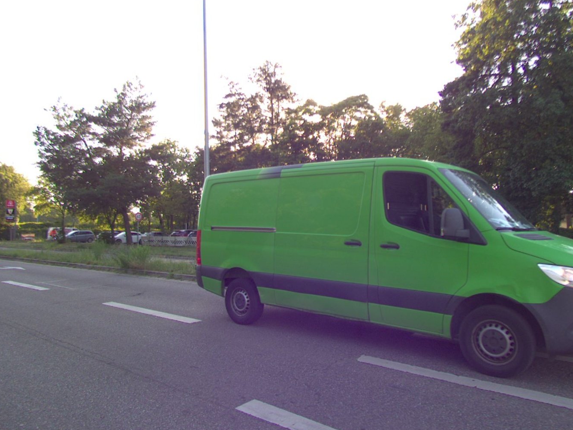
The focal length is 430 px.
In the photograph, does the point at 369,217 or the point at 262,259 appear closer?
the point at 369,217

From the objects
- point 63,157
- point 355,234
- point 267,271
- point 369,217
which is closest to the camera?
point 355,234

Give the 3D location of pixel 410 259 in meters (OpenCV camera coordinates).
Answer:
(1.37, 0.48, 4.70)

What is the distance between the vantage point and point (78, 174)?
36732 mm

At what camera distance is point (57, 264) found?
58.5 ft

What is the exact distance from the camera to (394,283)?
4.78 metres

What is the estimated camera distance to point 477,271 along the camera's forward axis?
425cm

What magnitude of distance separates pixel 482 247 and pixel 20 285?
12099 millimetres

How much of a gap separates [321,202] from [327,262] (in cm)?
77

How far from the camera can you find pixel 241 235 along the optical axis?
6.47m

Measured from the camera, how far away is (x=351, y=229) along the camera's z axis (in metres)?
5.21

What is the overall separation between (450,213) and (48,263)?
18.4 m

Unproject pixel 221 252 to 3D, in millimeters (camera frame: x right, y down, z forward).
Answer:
(-1022, 585, 6747)

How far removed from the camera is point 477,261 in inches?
167

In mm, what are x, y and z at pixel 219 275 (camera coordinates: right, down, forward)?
(-1113, 994, 7181)

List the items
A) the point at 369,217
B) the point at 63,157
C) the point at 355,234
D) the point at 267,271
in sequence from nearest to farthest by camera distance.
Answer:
the point at 355,234 → the point at 369,217 → the point at 267,271 → the point at 63,157

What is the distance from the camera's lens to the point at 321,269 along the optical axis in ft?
18.0

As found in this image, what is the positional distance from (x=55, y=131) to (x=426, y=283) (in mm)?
40188

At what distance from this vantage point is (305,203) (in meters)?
5.76

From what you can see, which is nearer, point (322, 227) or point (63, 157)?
point (322, 227)

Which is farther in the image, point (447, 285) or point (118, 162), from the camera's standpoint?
point (118, 162)

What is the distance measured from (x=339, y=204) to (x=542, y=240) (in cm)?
226

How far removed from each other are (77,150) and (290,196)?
3540 centimetres
